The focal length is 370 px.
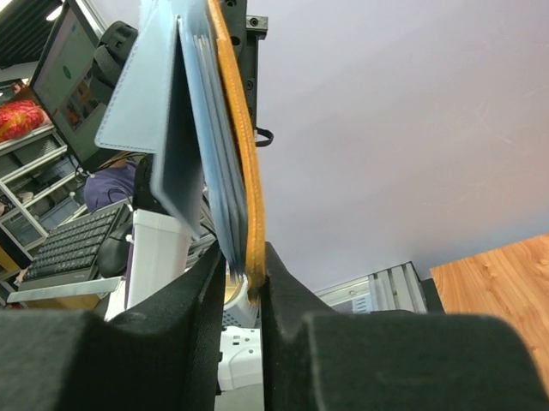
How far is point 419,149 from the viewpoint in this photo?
2.144 feet

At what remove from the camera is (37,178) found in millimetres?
4034

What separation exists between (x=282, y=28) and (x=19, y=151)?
14.555 ft

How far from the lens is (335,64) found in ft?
2.00

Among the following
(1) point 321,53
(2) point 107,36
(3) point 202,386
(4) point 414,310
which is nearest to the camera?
(3) point 202,386

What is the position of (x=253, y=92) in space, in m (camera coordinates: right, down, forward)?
(-0.015, -0.079, 0.255)

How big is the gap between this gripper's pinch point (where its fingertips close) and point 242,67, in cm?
14.4

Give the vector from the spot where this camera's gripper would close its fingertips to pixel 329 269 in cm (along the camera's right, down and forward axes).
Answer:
(12.9, 11.7, 64.1)

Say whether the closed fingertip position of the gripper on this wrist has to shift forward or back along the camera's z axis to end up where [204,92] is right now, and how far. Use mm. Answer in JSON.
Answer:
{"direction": "back", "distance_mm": 31}

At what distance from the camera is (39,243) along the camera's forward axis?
12.808ft

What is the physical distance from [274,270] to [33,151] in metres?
4.88

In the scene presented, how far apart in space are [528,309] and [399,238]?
24.2 cm

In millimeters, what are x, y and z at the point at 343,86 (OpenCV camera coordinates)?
(115, -201, 624)

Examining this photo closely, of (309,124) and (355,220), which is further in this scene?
(355,220)

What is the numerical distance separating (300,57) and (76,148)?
468 mm

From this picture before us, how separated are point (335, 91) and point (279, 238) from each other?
0.32 m

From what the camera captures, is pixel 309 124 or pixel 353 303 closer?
pixel 309 124

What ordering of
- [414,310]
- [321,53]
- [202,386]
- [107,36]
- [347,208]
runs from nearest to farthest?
[202,386] < [107,36] < [321,53] < [414,310] < [347,208]

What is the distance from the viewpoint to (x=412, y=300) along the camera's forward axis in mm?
676

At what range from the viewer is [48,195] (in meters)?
4.05

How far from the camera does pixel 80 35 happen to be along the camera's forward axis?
508 mm

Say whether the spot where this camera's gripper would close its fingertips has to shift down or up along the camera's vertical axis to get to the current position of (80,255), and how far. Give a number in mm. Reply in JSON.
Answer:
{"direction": "down", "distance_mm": 66}

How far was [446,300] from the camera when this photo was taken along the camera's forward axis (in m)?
0.63

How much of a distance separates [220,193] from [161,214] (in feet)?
0.81

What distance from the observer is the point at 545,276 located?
1.900 ft

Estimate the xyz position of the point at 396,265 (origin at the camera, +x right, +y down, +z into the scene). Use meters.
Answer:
(0.249, 0.124, 0.766)
